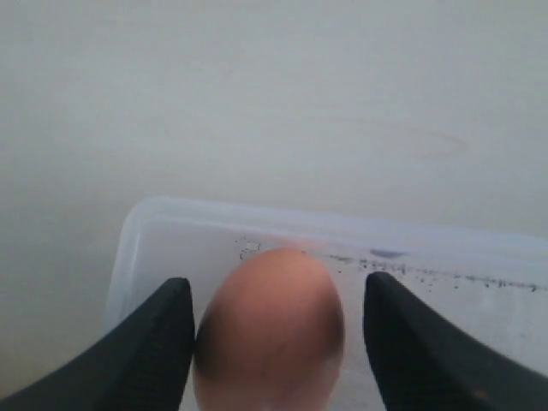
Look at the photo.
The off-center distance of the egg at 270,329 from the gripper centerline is 0.1 in left.
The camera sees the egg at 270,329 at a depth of 4.0 in.
